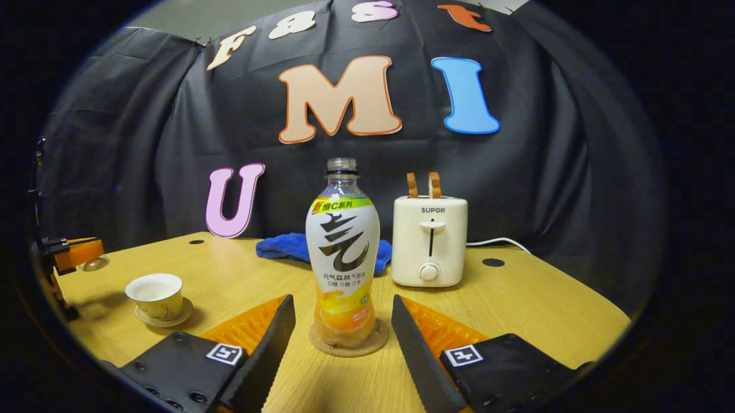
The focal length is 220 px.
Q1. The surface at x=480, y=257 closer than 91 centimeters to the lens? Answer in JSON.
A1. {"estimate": true}

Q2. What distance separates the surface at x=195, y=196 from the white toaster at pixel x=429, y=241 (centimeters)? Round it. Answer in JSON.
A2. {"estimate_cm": 102}

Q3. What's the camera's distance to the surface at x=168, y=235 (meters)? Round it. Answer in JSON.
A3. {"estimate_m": 0.69}

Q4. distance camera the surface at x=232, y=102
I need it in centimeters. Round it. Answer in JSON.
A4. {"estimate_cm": 72}

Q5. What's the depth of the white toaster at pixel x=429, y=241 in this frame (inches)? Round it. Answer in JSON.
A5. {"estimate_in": 13}

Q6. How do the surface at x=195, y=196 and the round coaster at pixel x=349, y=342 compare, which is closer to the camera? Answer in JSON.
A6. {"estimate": "round coaster at pixel x=349, y=342"}

